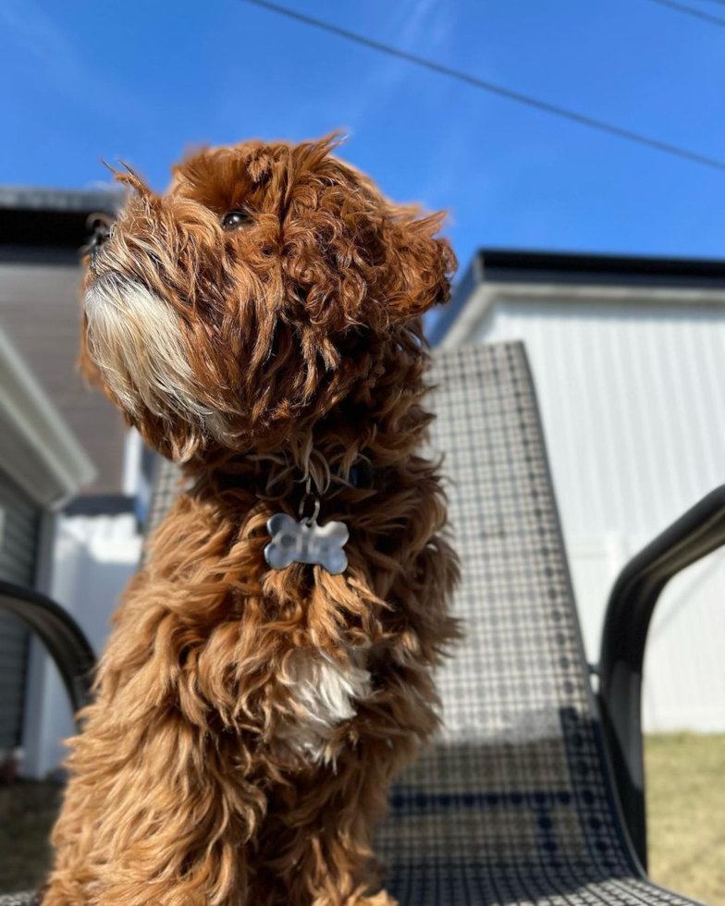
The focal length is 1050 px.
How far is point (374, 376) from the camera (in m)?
0.503
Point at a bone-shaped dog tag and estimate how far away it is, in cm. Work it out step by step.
Location: (306, 544)
Opposite edges: (272, 538), (344, 551)
Span in pixels = sqrt((344 - 272)^2 + (551 - 538)^2) = 73 px
Actual span: about 3.5 cm
Depth = focal length * actual span / span in pixels = 1050 * 3.5 / 73 = 50.3 cm
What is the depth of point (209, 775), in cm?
48.4
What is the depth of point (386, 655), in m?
0.521
